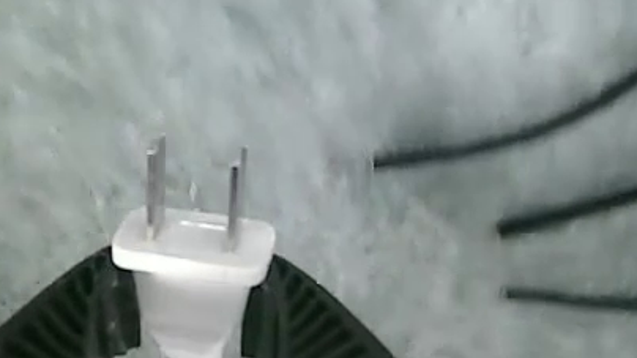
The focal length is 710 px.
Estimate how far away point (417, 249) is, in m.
0.228
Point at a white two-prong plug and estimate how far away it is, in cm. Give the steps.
Location: (196, 261)
Edges: (112, 247), (246, 298)
Size in the image = √((246 - 112)² + (298 - 247)²) = 143 px
Actual size ≈ 2.4 cm
Distance = focal length × actual size / size in the image = 710 × 2.4 / 143 = 11.9 cm
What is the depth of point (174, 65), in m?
0.202
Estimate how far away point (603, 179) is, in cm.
21.5
